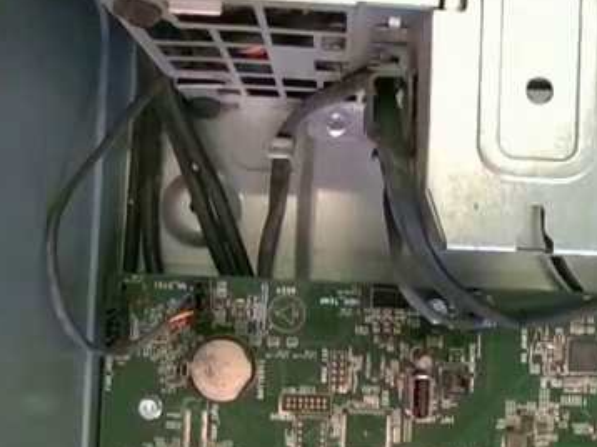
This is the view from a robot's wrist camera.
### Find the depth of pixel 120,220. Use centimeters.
Around 23.8 cm.

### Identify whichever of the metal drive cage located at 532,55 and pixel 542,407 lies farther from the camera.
Pixel 542,407.

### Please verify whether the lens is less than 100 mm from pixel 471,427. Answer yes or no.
No.

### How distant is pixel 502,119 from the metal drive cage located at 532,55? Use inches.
Around 0.6 in.

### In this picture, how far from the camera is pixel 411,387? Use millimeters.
Around 210 mm.

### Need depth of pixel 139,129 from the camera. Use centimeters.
Around 24.2 cm.

